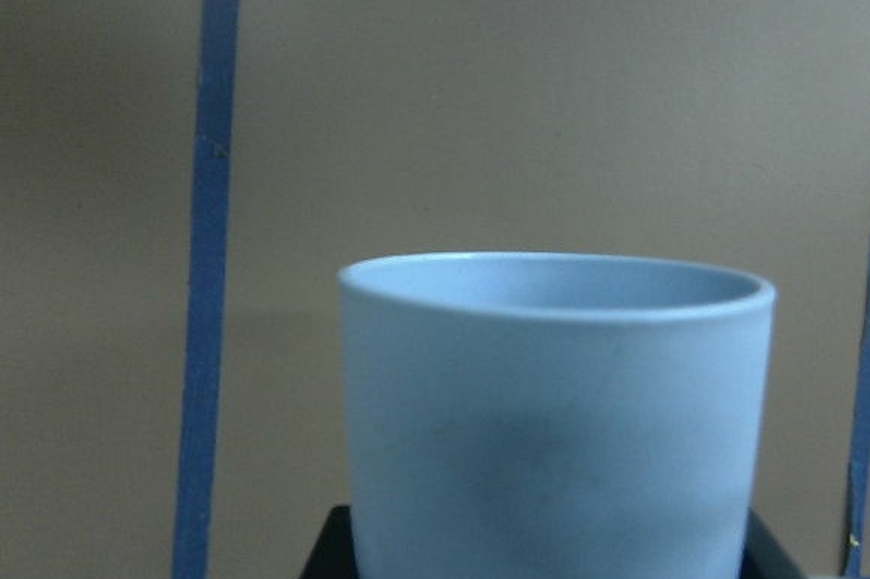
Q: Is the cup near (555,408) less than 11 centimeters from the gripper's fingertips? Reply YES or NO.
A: YES
